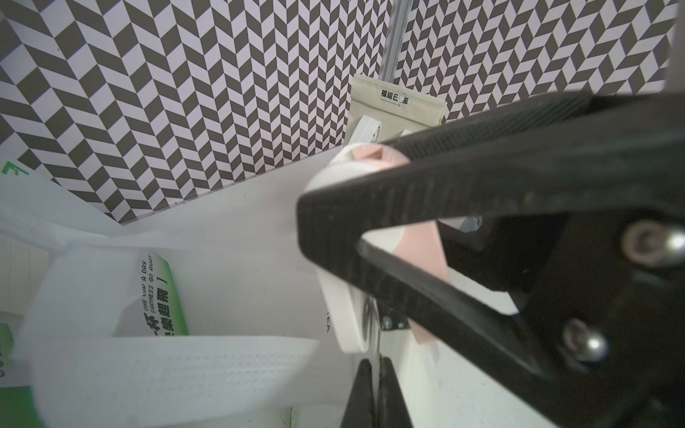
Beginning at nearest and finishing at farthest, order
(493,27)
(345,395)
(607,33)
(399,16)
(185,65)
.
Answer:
(345,395) < (185,65) < (607,33) < (493,27) < (399,16)

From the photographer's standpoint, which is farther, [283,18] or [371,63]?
[371,63]

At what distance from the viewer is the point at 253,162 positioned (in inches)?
20.94

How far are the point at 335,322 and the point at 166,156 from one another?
48.3 cm

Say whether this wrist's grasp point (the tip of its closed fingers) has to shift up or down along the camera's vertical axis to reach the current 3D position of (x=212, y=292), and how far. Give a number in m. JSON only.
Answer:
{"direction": "down", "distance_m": 0.039}

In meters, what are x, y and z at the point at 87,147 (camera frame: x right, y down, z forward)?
(-0.383, -0.107, 0.333)

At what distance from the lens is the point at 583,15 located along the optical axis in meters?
0.410

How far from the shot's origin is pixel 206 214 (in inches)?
17.48

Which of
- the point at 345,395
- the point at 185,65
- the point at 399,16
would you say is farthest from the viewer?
the point at 399,16

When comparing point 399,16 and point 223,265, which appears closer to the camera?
point 223,265

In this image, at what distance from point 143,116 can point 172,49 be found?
0.334 feet

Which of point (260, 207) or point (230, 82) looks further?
point (260, 207)

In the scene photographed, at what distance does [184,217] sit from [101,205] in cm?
10.8

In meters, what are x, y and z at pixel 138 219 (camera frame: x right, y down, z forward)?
(-0.399, -0.015, 0.423)

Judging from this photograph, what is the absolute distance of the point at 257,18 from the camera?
38.7 centimetres

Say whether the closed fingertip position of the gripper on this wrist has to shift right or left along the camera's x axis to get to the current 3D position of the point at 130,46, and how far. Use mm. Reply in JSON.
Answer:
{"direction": "left", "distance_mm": 300}

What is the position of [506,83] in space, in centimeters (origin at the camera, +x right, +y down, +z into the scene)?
(31.2, -29.8, 52.3)

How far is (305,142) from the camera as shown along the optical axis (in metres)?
0.609

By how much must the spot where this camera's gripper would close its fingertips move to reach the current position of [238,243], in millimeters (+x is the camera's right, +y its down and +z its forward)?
(-220, -26, 326)

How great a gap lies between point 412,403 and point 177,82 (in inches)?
19.96

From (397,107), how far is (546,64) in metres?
0.397

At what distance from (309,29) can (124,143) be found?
0.361 metres

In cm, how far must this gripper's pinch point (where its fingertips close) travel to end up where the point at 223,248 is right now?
39.4

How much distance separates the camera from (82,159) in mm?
337

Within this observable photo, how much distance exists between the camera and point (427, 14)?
1.864 feet

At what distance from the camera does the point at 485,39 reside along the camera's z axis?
1.692 feet

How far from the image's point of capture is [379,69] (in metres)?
0.650
